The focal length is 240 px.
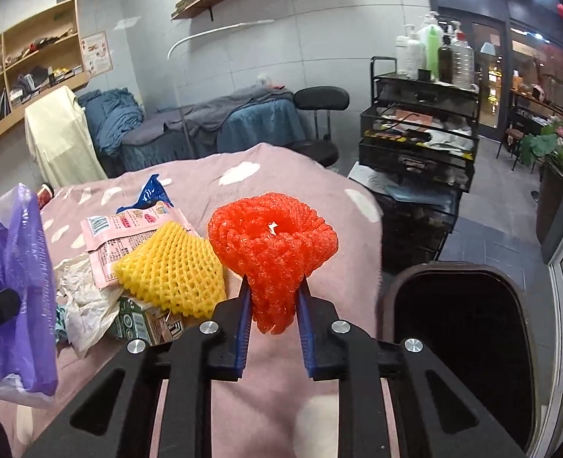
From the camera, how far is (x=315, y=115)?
3.981 feet

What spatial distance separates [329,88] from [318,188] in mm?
1028

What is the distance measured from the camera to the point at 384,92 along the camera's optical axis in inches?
23.89

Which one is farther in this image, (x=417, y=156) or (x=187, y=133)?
(x=187, y=133)

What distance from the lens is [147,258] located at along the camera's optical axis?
6.84 inches

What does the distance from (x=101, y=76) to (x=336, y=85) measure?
8.861ft

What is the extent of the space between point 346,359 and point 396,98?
2.487 ft

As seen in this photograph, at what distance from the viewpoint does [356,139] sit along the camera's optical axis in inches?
48.65

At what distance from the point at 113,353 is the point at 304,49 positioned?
1.464 metres

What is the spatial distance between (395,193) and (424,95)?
0.316m

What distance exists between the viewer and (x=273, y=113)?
104.9 centimetres

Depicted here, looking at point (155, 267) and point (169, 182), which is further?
point (169, 182)

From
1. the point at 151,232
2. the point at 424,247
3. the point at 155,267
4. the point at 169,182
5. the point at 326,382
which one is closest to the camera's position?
the point at 326,382

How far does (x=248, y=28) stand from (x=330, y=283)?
64.12 inches

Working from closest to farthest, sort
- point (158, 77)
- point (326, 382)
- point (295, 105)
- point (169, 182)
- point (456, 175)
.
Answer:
point (326, 382) < point (169, 182) < point (456, 175) < point (295, 105) < point (158, 77)

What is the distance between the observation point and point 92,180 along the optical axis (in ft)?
4.040

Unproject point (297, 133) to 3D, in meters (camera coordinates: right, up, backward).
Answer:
(0.088, 0.514, -1.231)

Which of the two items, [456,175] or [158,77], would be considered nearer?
[456,175]

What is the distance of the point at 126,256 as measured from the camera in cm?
17.0

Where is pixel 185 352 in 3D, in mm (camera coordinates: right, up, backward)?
(-29, -38, -63)

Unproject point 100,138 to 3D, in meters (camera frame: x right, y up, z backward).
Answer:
(-1.512, 0.749, -1.492)

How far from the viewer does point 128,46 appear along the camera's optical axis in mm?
1858

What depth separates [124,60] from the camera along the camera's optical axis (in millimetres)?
1921
